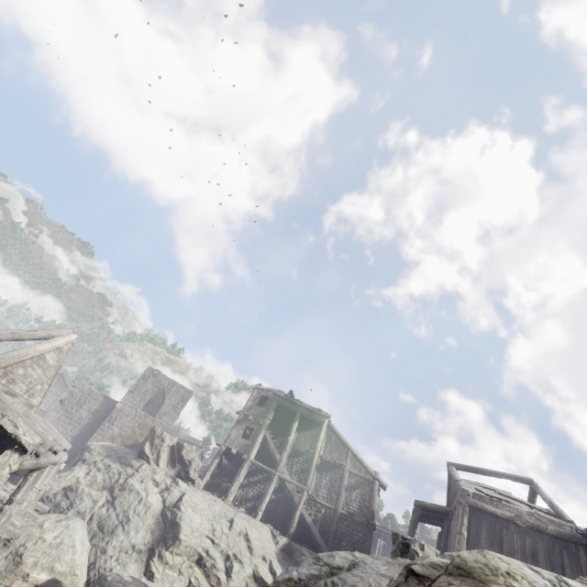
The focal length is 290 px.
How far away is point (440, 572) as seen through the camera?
218 centimetres

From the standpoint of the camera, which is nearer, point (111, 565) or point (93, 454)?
point (111, 565)

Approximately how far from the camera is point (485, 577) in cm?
198

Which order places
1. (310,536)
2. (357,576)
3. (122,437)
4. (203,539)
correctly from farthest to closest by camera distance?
1. (122,437)
2. (310,536)
3. (203,539)
4. (357,576)

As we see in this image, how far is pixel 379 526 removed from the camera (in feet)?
185

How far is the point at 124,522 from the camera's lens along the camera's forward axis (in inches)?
581

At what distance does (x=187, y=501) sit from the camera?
15.9 m

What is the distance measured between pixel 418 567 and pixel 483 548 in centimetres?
1845

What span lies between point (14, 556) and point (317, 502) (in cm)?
1750

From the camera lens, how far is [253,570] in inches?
586

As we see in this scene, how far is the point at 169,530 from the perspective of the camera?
14.6 metres

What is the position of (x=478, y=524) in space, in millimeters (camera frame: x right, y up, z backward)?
(9686, -12090, -15383)

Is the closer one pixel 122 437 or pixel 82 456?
pixel 82 456

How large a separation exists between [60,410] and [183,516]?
76.3 feet

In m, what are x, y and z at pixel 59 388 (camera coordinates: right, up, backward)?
(-39.77, -16.11, -49.81)

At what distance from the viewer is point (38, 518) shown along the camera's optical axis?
13234 mm

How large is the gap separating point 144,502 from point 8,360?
11179mm

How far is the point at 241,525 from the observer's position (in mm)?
16703

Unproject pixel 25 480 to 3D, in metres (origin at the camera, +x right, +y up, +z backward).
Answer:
(-9.73, -6.77, -10.65)

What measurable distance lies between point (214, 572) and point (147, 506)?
4712mm

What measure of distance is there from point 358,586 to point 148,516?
15.7 metres

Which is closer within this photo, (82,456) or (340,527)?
(82,456)

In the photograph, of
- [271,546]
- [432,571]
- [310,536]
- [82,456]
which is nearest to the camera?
[432,571]
